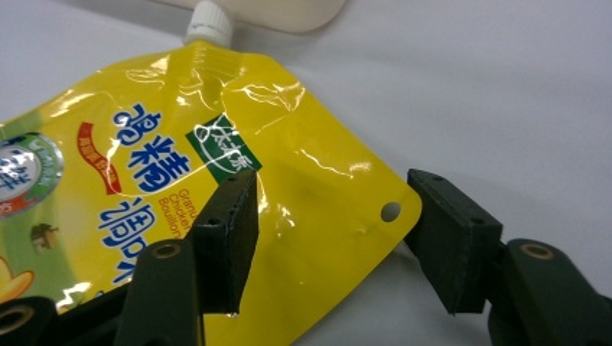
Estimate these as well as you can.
As for pixel (103, 78) and pixel (55, 283), the farther away is pixel (103, 78).
In terms of distance to the camera, between pixel (55, 172) and pixel (20, 23) the larger belongs to pixel (20, 23).
The range from the camera to pixel (396, 257) is 109 millimeters.
Pixel (55, 172) and pixel (367, 265) are 130 millimeters apart.
The range from the camera to pixel (367, 265) is 85 millimeters.
Pixel (537, 41) appears at a camera distance of 139 millimeters.
A string stretched from pixel (55, 283) to pixel (20, 23) would measure 199 millimeters.
